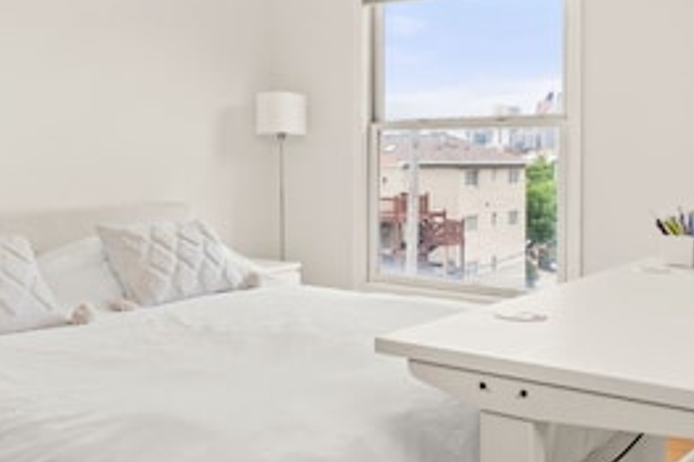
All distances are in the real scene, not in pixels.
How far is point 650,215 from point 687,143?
0.33m

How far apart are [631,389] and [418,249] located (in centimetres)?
325

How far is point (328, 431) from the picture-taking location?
5.31ft

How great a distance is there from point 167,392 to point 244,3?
10.3ft

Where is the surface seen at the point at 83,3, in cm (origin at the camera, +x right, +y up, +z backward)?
(-119, 102, -373)

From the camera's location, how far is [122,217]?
12.3 ft

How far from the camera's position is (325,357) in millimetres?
2226

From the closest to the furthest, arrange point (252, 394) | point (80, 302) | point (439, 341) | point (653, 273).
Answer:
point (439, 341), point (252, 394), point (653, 273), point (80, 302)

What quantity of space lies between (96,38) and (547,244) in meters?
2.29

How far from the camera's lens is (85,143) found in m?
3.78

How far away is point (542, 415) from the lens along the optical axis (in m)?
1.37

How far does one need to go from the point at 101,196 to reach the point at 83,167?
17cm

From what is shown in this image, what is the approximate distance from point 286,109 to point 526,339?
306 cm

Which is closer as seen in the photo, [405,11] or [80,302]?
[80,302]

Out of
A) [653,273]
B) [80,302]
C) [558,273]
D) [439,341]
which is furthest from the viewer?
[558,273]

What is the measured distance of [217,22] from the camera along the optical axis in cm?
444

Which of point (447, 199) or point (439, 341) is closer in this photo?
point (439, 341)

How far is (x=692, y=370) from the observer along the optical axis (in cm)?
134

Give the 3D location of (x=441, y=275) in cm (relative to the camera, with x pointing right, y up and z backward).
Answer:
(47, -22, -445)

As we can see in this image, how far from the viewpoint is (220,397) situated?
1.84 metres

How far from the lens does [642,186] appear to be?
3.78 meters

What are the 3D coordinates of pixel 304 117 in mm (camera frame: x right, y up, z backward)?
(-236, 614, -4603)
